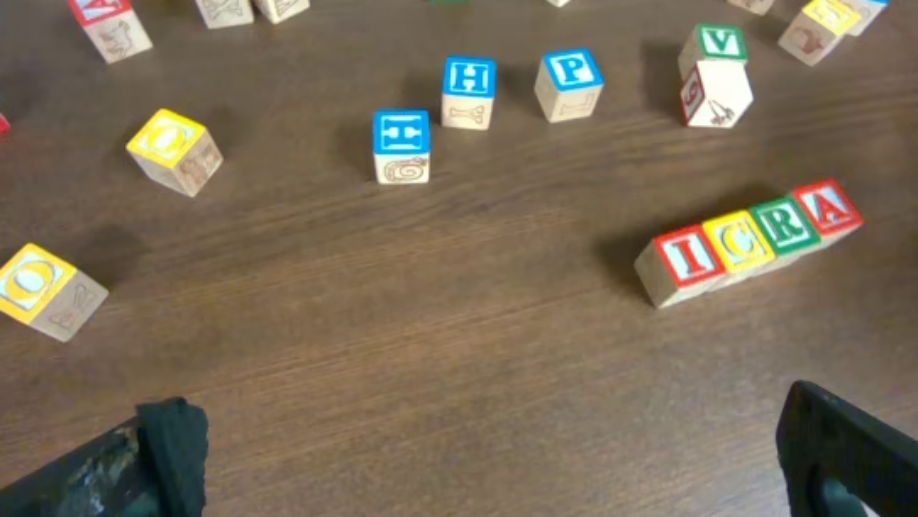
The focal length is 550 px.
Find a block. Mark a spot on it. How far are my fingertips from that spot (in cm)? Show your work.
Where the fingertips would meet: at (469, 426), depth ~ 9.5 cm
Block: at (39, 289), depth ~ 24.7 cm
Ahead = object depth - fingertip depth = 24.7 - 9.5 = 15.2 cm
Right of the fingertips ~ -19.6 cm
Down from the fingertips ~ -0.8 cm
Total distance = sqrt(ahead**2 + right**2 + down**2) = sqrt(15.2**2 + (-19.6)**2 + (-0.8)**2) = 24.8 cm
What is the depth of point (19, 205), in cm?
29.9
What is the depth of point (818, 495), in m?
0.08
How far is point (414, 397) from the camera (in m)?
0.27
